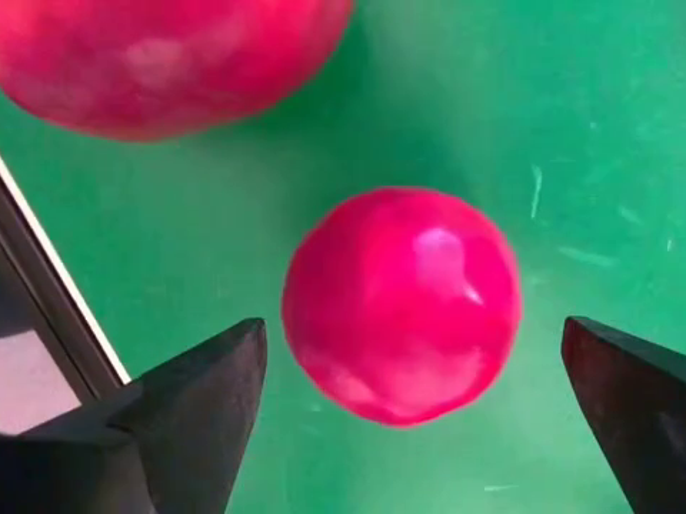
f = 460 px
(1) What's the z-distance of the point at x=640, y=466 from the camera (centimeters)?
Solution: 7.6
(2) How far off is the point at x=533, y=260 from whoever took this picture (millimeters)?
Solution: 164
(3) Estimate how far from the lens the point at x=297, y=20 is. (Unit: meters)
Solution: 0.100
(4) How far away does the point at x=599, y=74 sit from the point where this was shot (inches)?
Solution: 5.6
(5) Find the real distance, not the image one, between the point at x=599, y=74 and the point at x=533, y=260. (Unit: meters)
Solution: 0.066
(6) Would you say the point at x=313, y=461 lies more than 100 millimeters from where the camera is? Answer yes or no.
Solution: yes
